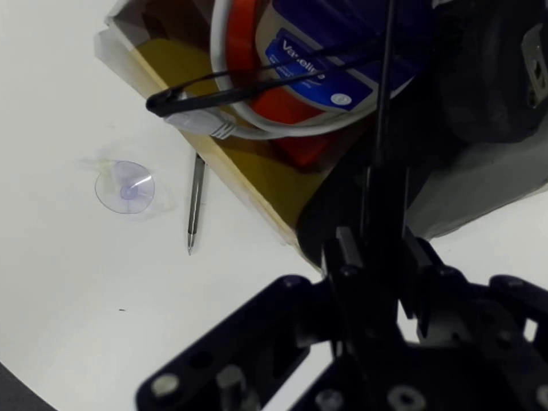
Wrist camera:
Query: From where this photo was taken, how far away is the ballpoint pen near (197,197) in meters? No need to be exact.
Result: about 0.34 metres
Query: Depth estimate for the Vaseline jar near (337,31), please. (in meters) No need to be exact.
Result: about 0.15 metres
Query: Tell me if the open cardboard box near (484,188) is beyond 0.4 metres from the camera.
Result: no
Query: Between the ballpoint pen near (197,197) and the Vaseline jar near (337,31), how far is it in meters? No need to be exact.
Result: about 0.22 metres
